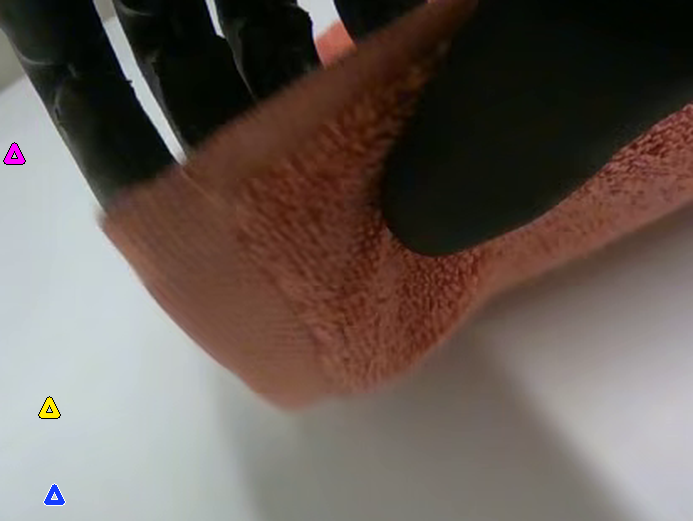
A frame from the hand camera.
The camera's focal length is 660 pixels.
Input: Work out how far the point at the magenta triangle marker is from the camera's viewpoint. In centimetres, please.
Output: 56.6
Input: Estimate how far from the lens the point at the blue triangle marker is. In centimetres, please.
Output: 26.5
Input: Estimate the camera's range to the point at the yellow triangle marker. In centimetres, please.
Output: 30.4
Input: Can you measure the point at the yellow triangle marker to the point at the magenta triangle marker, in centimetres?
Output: 34.1
